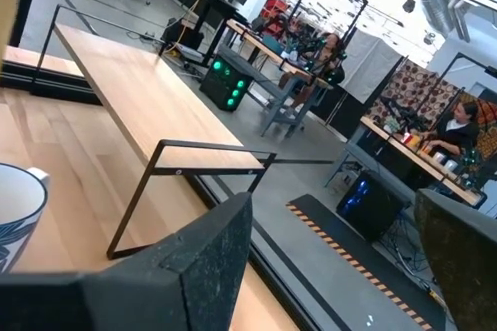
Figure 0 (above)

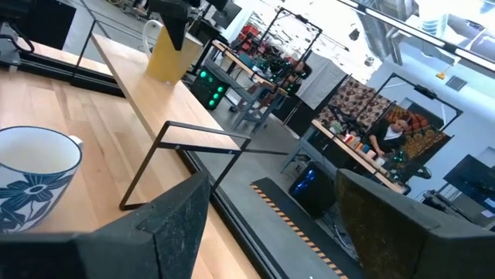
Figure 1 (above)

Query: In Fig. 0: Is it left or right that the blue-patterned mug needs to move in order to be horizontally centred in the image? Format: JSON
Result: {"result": "right"}
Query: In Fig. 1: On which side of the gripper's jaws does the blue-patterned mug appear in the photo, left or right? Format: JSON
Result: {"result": "left"}
